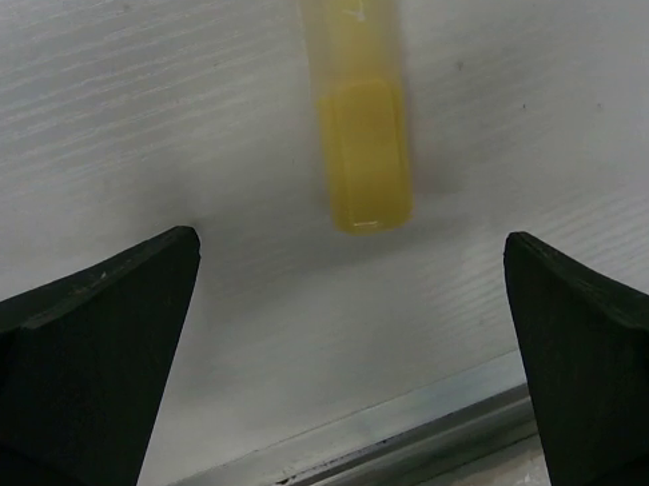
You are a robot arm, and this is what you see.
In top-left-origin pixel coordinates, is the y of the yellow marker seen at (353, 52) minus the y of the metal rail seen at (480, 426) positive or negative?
negative

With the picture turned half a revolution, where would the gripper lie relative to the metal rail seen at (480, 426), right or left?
right

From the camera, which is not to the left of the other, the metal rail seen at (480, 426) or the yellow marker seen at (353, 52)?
the metal rail

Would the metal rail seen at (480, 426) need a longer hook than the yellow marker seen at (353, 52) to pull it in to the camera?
yes

